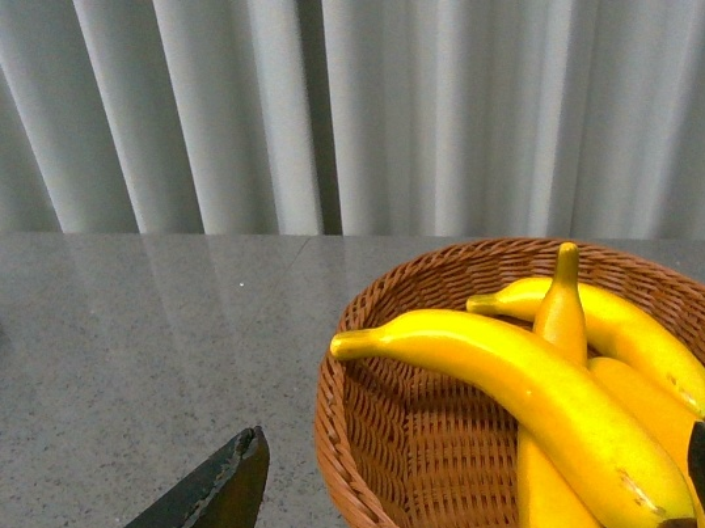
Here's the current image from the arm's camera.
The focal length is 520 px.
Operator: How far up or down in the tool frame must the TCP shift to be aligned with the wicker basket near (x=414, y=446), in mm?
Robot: down 149
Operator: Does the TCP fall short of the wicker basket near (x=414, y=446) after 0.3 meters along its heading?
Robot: No.
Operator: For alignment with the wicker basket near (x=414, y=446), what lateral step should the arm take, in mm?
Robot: left 12
